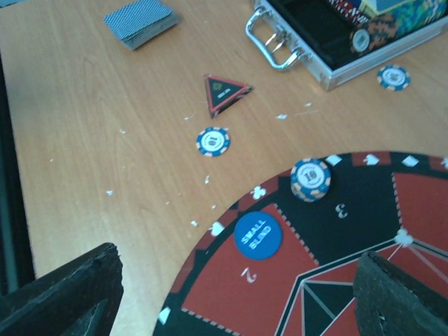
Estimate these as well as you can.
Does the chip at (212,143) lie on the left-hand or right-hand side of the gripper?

It's left for the chip at (212,143).

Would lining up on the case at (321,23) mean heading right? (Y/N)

Y

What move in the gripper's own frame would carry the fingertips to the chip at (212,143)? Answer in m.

Using the gripper's own axes, the move from the fingertips to the chip at (212,143) is 0.033 metres to the left, 0.070 metres down and 0.249 metres forward.

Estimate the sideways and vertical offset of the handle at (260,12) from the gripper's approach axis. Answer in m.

Shift 0.028 metres to the right and 0.070 metres up.

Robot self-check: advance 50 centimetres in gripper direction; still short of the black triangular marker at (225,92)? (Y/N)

N

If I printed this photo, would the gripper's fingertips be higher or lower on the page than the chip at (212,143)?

In the photo, the gripper's fingertips appear lower than the chip at (212,143).

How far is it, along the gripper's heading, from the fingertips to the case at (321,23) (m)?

0.389 metres along the approach axis.

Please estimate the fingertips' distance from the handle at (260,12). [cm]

Roughly 39.6 centimetres.

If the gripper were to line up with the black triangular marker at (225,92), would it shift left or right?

Easy: left.

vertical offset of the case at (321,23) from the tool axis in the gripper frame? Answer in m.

In gripper coordinates, the vertical correction needed to align with the case at (321,23) is 0.056 metres up.

